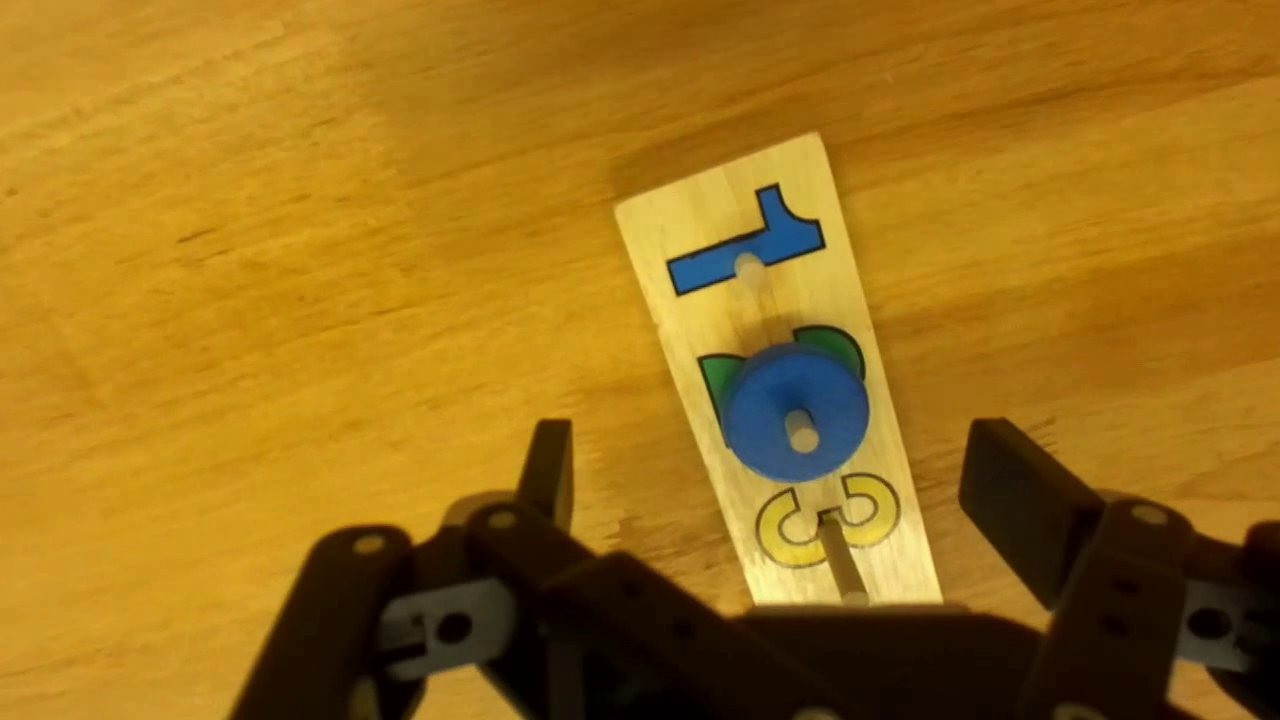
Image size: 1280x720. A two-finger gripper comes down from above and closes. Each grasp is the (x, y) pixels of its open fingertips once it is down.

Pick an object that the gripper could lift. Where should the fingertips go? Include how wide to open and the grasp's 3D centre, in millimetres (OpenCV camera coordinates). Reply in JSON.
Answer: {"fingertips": [[686, 444], [901, 367]], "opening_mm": 60, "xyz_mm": [40, 12, 196]}

